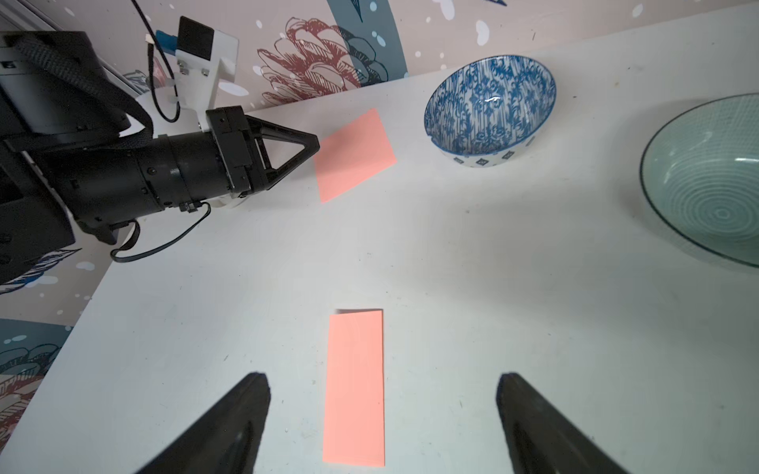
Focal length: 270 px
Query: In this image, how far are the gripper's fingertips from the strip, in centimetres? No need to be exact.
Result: 18 cm.
